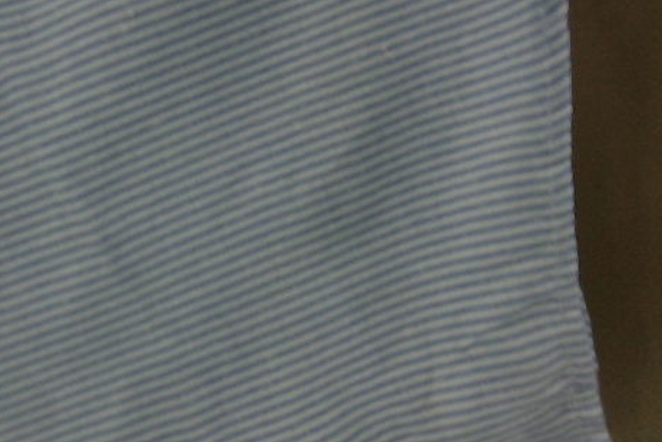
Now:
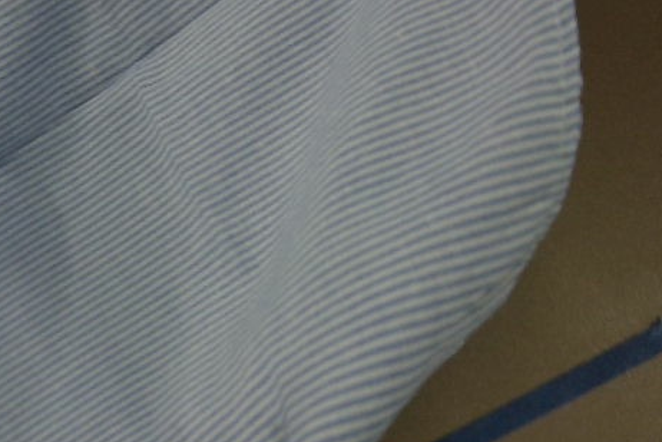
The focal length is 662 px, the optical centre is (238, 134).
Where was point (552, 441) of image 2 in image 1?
out of view
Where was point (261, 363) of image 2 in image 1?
out of view
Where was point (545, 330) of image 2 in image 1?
out of view
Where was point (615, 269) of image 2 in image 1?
out of view
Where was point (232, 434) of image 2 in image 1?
out of view
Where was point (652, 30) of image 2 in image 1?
out of view
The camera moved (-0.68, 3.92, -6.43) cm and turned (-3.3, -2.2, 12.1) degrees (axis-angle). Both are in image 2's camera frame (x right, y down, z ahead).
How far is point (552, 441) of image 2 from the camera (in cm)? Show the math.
Match in image 1: out of view, so can't triangulate
Estimated depth ≈ 22.0 cm
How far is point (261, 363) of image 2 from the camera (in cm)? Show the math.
Match in image 1: out of view, so can't triangulate
Estimated depth ≈ 17.9 cm
